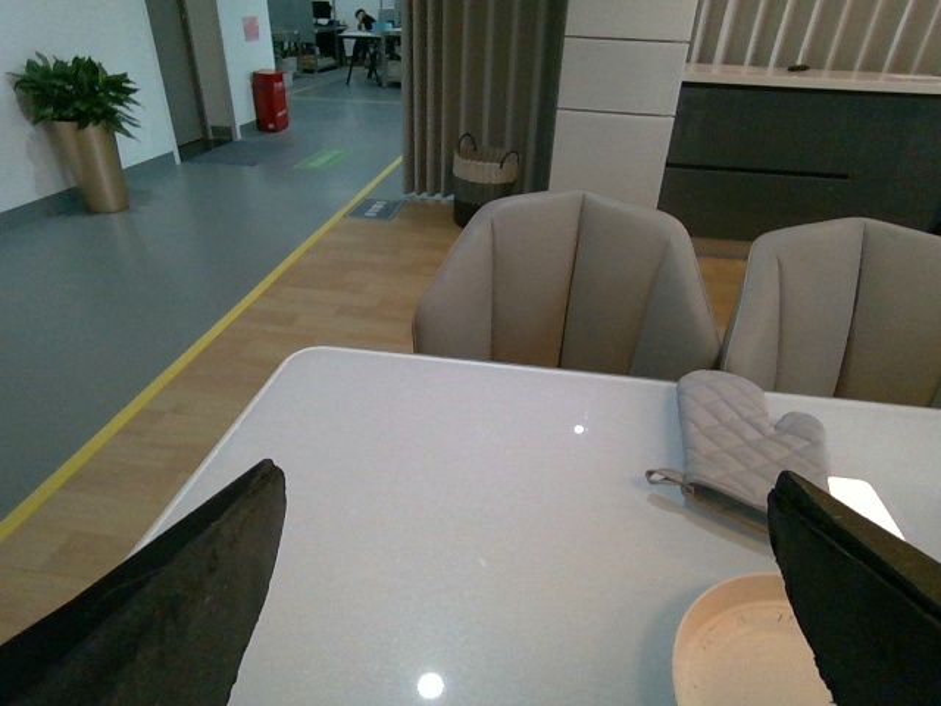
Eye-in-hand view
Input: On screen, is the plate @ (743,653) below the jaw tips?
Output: Yes.
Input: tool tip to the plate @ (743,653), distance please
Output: I estimate 43.0 cm.
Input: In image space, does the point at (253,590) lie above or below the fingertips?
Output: In the picture, the point at (253,590) is below the fingertips.
